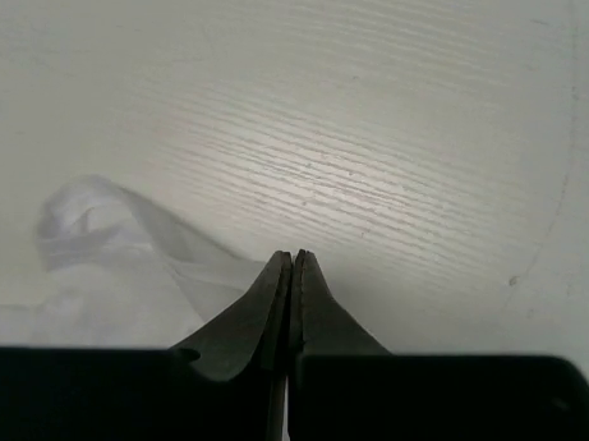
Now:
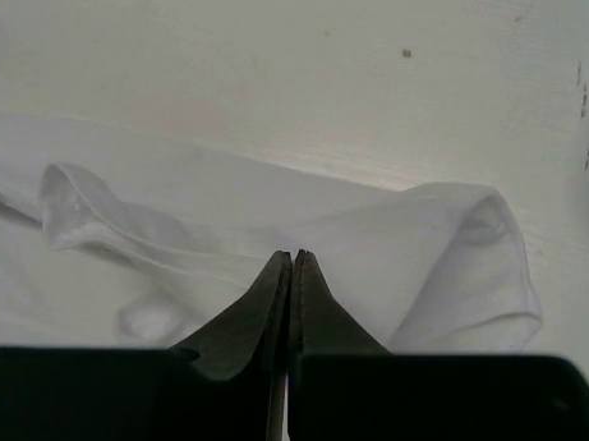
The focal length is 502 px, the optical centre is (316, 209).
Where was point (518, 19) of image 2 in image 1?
[513, 283]
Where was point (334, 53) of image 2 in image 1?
hidden
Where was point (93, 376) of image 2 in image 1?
on the gripper
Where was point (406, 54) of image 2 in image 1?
hidden
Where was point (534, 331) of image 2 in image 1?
out of view
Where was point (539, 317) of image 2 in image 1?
out of view
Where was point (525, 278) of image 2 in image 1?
out of view
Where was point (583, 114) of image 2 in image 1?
out of view
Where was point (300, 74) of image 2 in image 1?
hidden
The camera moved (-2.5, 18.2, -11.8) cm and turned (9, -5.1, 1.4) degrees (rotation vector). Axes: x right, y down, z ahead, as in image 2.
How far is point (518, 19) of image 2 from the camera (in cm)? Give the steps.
In image 1: (513, 283)
Lens distortion: small
With the camera's turn undone = (513, 283) rotated by (-9, 5.1, -1.4) degrees = (578, 365)
Shift in y = 365 − 19 = 346 px
Pixels from centre = 365 − 209 = 156 px
Depth = (focal length × move down − pixels from centre × move ahead) / shift = (502 × 18.2 − 156 × (-11.8)) / 346 = (9136.4 − (-1840.8)) / 346 = 10977.2 / 346 = 31.7 cm
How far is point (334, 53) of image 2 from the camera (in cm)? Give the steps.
In image 1: hidden, so can't triangulate
Estimated depth ≈ 33.0 cm
